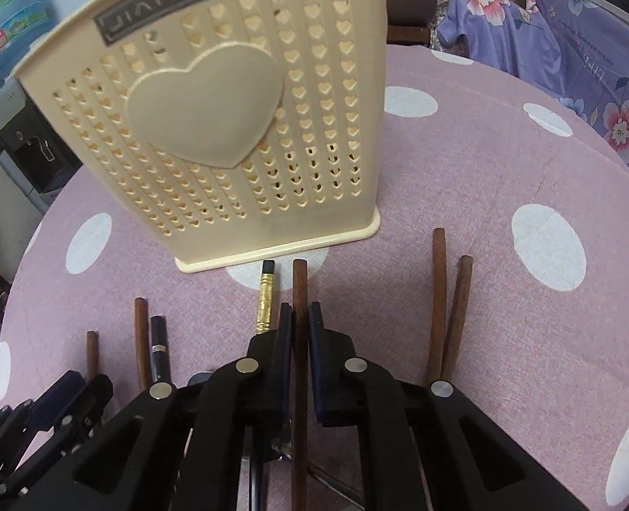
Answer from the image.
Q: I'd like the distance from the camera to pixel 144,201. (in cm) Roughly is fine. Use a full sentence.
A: From the viewpoint of this photo, pixel 144,201 is 11 cm away.
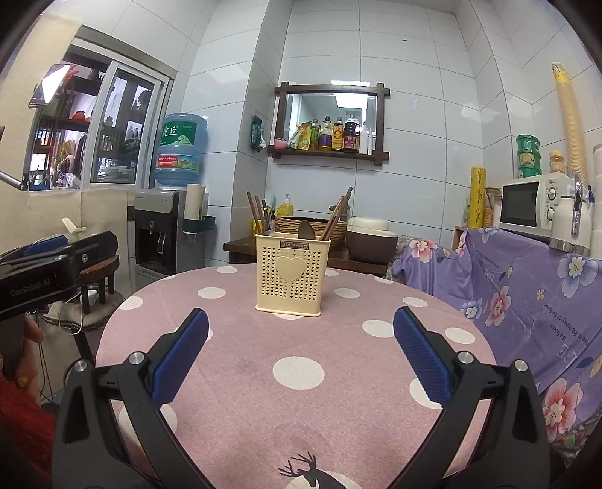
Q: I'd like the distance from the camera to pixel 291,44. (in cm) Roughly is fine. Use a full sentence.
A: From the viewpoint of this photo, pixel 291,44 is 130 cm away.
